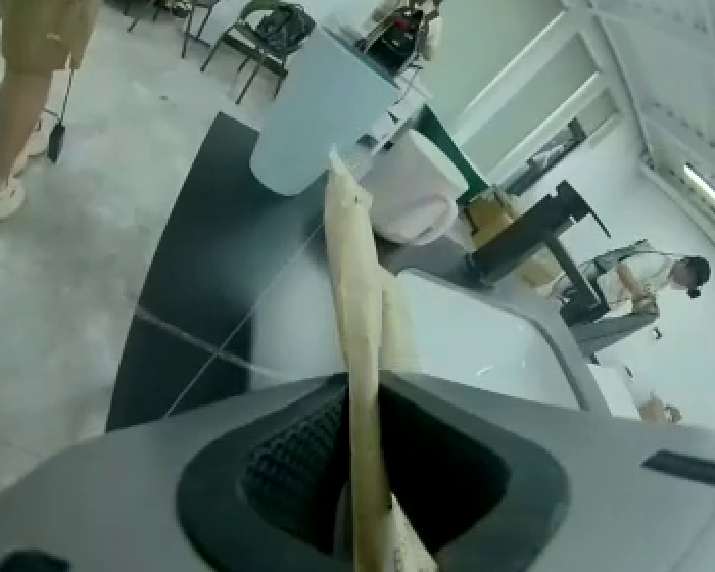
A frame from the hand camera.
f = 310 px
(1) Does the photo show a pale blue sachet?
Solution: no
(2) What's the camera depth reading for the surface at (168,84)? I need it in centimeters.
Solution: 133.8 cm
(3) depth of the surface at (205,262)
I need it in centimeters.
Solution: 17.2 cm
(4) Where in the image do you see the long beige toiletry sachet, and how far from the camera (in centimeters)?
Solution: (356,321), 10.2 cm
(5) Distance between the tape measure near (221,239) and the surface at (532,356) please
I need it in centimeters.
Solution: no tape measure in view
